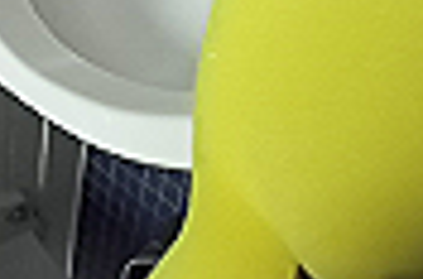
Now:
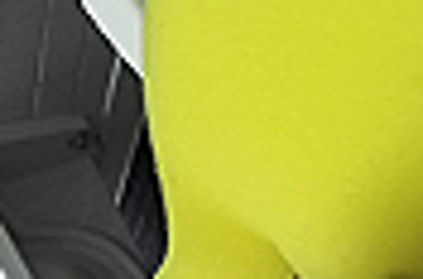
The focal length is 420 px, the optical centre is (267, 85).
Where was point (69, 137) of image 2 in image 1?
[7, 213]
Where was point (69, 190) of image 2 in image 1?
[13, 263]
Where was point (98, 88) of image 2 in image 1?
[30, 162]
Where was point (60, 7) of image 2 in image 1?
out of view
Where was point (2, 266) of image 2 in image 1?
out of view
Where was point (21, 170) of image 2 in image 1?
out of view
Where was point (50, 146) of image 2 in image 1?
out of view
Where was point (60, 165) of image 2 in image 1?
[1, 243]
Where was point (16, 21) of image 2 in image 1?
out of view
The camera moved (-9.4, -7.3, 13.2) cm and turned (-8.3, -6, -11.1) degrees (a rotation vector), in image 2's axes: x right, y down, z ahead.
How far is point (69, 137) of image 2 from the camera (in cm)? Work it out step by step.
In image 1: (7, 213)
Lens distortion: small
Without the rotation = (7, 213) rotated by (8.3, 6, 11.1) degrees = (57, 100)
Parallax in y = 100 - 137 = -37 px
Pixels from centre = 100 - 85 = 15 px
Depth = (focal length · move down - pixels from centre · move ahead) / parallax = (420 · (-7.3) - 15 · 13.2) / (-37) = (-3066 - 198) / (-37) = -3264 / (-37) = 88.2 cm
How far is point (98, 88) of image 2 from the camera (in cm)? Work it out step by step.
In image 1: (30, 162)
Lens distortion: small
Without the rotation = (30, 162) rotated by (8.3, 6, 11.1) degrees = (82, 58)
Parallax in y = 58 - 88 = -30 px
Pixels from centre = 58 - 85 = -27 px
Depth = (focal length · move down - pixels from centre · move ahead) / parallax = (420 · (-7.3) - (-27) · 13.2) / (-30) = (-3066 - (-356.4)) / (-30) = -2709.6 / (-30) = 90.3 cm
